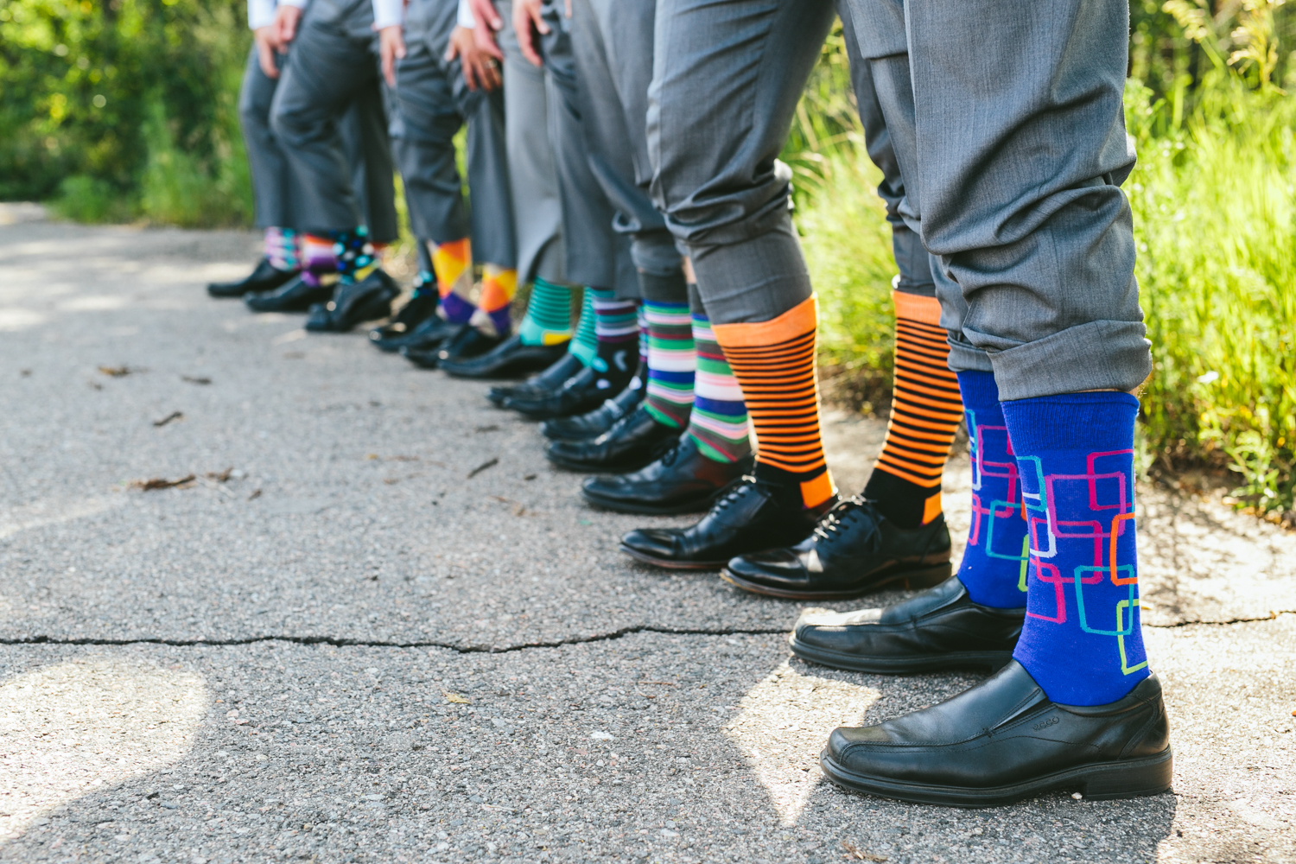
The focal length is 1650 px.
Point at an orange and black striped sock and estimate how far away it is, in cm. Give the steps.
Location: (917, 416)
Opposite edges: (909, 527), (927, 297)
Apparent span = √((927 - 909)² + (527 - 297)²) = 231 px
Real span ≈ 23.7 cm
Depth = focal length · real span / apparent span = 1650 · 23.7 / 231 = 169.3 cm
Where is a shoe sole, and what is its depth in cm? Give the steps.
Location: (1008, 794)
Opposite edges: (829, 778), (1169, 778)
Apparent span = 1169 - 829 = 340 px
Real span ≈ 27.9 cm
Depth = focal length · real span / apparent span = 1650 · 27.9 / 340 = 135.4 cm
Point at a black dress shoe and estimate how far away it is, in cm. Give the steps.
Location: (1008, 746)
Opposite edges: (819, 759), (1169, 739)
Apparent span = √((1169 - 819)² + (759 - 739)²) = 351 px
Real span ≈ 28.8 cm
Depth = focal length · real span / apparent span = 1650 · 28.8 / 351 = 135.4 cm
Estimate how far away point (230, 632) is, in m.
1.667
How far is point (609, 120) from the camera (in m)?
2.197
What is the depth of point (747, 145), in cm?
169.4
